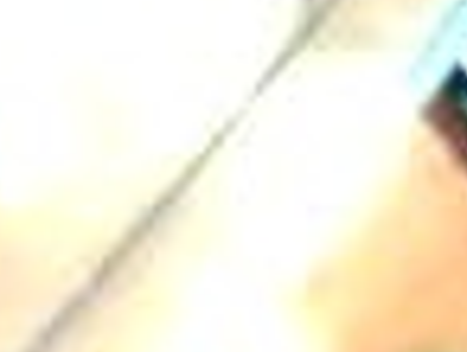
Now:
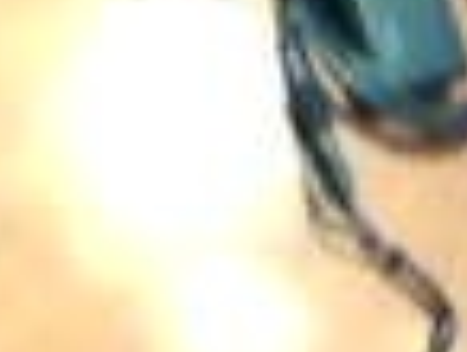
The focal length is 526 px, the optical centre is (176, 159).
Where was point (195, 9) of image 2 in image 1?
out of view
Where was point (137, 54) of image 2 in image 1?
out of view
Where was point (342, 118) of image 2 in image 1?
out of view
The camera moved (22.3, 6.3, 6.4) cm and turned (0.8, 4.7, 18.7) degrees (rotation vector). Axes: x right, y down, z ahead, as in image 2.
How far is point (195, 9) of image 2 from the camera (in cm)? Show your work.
Same point in image 1: out of view, so can't triangulate
Estimated depth ≈ 27.9 cm
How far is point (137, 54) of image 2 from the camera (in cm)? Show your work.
Same point in image 1: out of view, so can't triangulate
Estimated depth ≈ 26.8 cm
